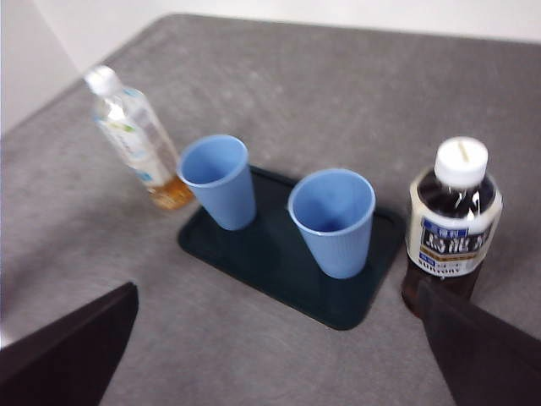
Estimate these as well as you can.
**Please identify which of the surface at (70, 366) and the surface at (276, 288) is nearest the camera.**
The surface at (70, 366).

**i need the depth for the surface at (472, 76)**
59.7 cm.

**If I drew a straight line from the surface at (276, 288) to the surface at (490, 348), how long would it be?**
36.2 cm.

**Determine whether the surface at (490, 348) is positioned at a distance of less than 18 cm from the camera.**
Yep.

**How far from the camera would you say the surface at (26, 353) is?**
8.0 cm.

